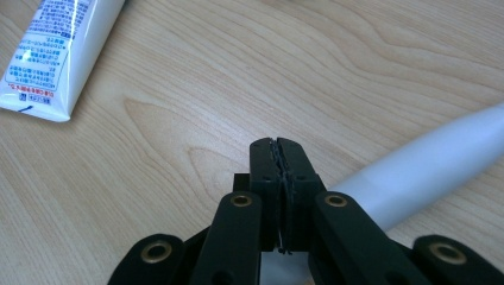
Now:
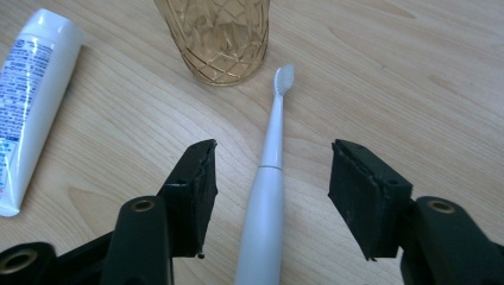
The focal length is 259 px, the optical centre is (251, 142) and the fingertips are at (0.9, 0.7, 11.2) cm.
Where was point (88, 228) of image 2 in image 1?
[145, 142]
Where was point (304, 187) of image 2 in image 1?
[429, 102]
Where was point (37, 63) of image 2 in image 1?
out of view
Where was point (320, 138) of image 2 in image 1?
[443, 47]
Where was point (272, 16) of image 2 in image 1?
out of view
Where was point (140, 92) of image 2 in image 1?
[208, 3]
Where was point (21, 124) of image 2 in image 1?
[79, 20]
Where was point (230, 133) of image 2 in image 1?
[320, 43]
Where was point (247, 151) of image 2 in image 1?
[344, 61]
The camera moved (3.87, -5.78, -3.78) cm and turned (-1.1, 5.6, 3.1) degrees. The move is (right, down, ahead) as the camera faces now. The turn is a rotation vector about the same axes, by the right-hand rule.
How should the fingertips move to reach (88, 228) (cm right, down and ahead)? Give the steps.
Same point in image 1: (145, 142)
Lens distortion: small
Corrected for the turn = (145, 142) rotated by (1.1, -5.6, -3.1) degrees = (114, 144)
Shift in y = 144 - 228 = -84 px
Pixels from centre = 144 - 142 = 2 px
Depth = (focal length * move down - pixels from centre * move ahead) / shift = (259 * (-5.78) - 2 * (-3.78)) / (-84) = (-1497.02 - (-7.56)) / (-84) = -1489.46 / (-84) = 17.7 cm
Right of the camera = (x - centre x) * depth / focal length = (88 - 251) * 17.7 / 259 = -11.1 cm
Down from the camera = (y - centre y) * depth / focal length = (228 - 142) * 17.7 / 259 = 5.9 cm
From the fingertips = (right, down, depth) - fingertips = (-11.1, 5.9, 17.7) - (0.9, 0.7, 11.2) = (-12.0, 5.2, 6.5) cm
Is that point where the fingertips would close? no
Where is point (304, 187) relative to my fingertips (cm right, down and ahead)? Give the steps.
Same point in image 1: (429, 102)
Lens distortion: small
Corrected for the turn = (429, 102) rotated by (1.1, -5.6, -3.1) degrees = (392, 91)
Shift in y = 91 - 187 = -96 px
Pixels from centre = 91 - 142 = -51 px
Depth = (focal length * move down - pixels from centre * move ahead) / shift = (259 * (-5.78) - (-51) * (-3.78)) / (-96) = (-1497.02 - 192.78) / (-96) = -1689.8 / (-96) = 17.6 cm
Right of the camera = (x - centre x) * depth / focal length = (304 - 251) * 17.6 / 259 = 3.6 cm
Down from the camera = (y - centre y) * depth / focal length = (187 - 142) * 17.6 / 259 = 3.1 cm
From the fingertips = (right, down, depth) - fingertips = (3.6, 3.1, 17.6) - (0.9, 0.7, 11.2) = (2.7, 2.4, 6.4) cm
Is that point where the fingertips would close? no
